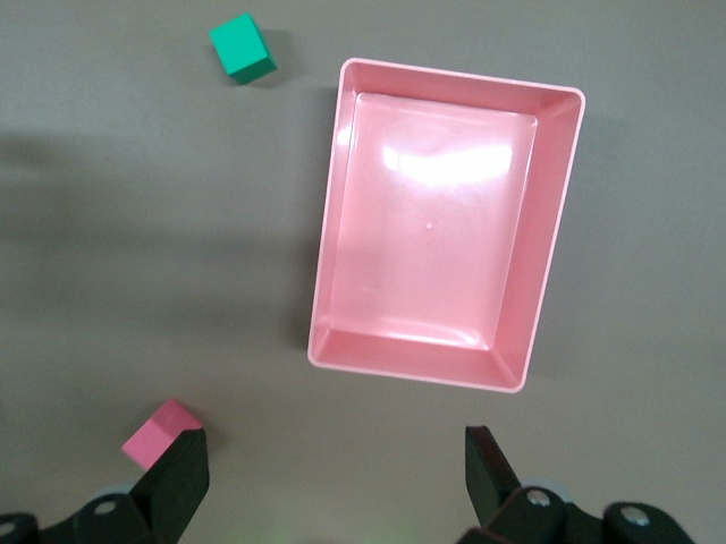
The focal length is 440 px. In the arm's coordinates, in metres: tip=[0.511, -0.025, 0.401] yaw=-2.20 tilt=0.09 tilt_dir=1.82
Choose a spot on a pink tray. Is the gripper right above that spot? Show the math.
Pink tray: at (329, 261)
Spot straight below the gripper: (371, 262)
Gap right in the image ≈ -0.047 m
Gap up in the image ≈ 0.010 m
Image right, in the arm's axes = (cos(yaw), sin(yaw)) = (cos(-2.20), sin(-2.20)) = (-0.589, -0.808)
Image up, in the arm's axes = (-sin(yaw), cos(yaw)) = (0.808, -0.589)
Move = gap right · image right + gap up · image up = -0.047 · (-0.589, -0.808) + 0.010 · (0.808, -0.589) = (0.036, 0.032) m
New position = tip + move = (0.511, -0.025) + (0.036, 0.032) = (0.547, 0.007) m
Distance to move = √(0.036² + 0.032²) = 0.048 m
Lined up (within 0.02 m)? 0.048 ≥ 0.02, so no
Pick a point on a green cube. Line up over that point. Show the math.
Green cube: at (242, 48)
Spot straight below the gripper: (371, 262)
Gap right in the image ≈ -0.135 m
Gap up in the image ≈ 0.245 m
Image right, in the arm's axes = (cos(yaw), sin(yaw)) = (cos(-2.20), sin(-2.20)) = (-0.589, -0.808)
Image up, in the arm's axes = (-sin(yaw), cos(yaw)) = (0.808, -0.589)
Move = gap right · image right + gap up · image up = -0.135 · (-0.589, -0.808) + 0.245 · (0.808, -0.589) = (0.277, -0.035) m
New position = tip + move = (0.511, -0.025) + (0.277, -0.035) = (0.788, -0.060) m
Distance to move = √(0.277² + (-0.035)²) = 0.279 m
Lined up already (within 0.02 m)? 0.279 ≥ 0.02, so no
